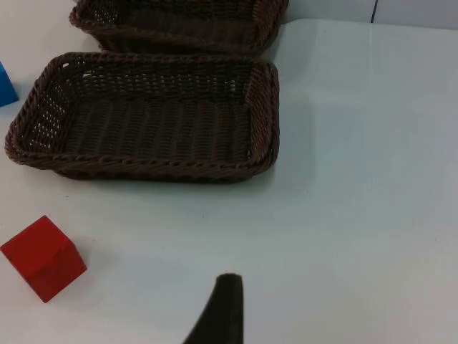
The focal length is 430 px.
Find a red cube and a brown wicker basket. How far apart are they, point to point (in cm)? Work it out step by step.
Red cube: pixel (45, 257), depth ≈ 39.5 cm
Brown wicker basket: pixel (131, 116), depth ≈ 56.4 cm
Difference in the image plane ≈ 15.9 cm
Depth difference = 56.4 - 39.5 = 16.9 cm
Total distance = √(difference in the image plane² + depth difference²) = √(15.9² + 16.9²) = 23.2 cm
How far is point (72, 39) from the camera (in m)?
0.706
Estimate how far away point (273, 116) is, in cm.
48.3
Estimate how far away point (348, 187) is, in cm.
49.6
